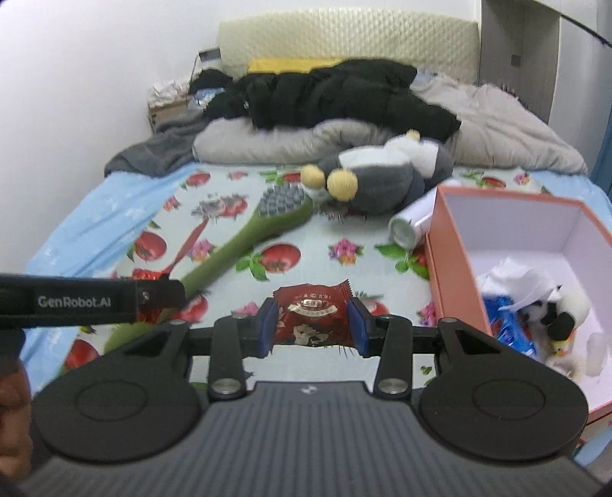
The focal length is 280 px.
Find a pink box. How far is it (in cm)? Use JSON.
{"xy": [451, 252], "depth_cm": 30.1}
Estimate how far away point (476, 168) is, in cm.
65.2
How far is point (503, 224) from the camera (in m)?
0.38
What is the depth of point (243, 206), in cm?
57.9
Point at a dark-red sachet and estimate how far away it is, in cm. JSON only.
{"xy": [314, 319], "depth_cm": 14.6}
